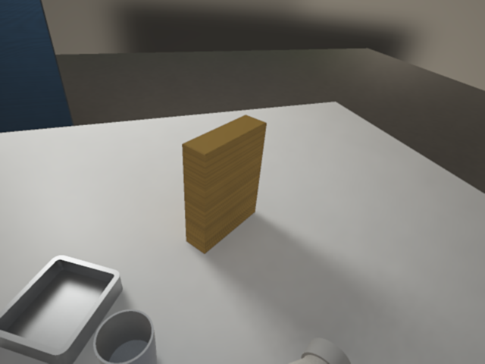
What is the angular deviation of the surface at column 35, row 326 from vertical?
90 degrees

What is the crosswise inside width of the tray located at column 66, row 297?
5.6 centimetres

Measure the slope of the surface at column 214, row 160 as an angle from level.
90 degrees

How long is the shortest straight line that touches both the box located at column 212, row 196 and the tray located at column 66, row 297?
7.4 centimetres

